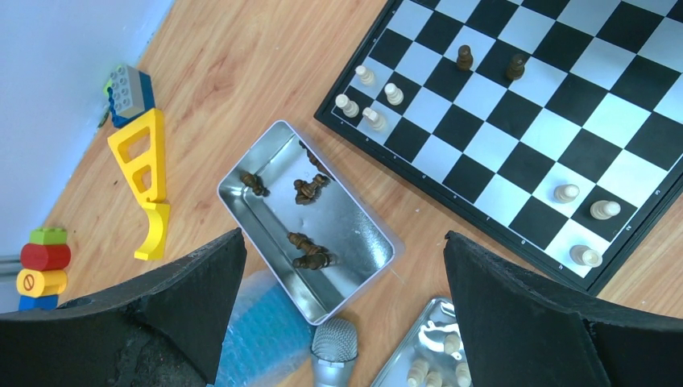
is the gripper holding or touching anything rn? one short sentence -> No, the jaws are open with nothing between them.
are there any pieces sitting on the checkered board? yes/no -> Yes, several pieces.
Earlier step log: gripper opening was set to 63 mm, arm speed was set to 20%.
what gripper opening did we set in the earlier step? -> 63 mm
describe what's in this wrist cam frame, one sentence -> A wooden tabletop with a chessboard holding a few light and dark pieces, metal trays with more pieces, a microphone and some colorful toy blocks, seen between two dark gripper jaws.
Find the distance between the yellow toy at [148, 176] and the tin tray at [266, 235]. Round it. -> ~8 in
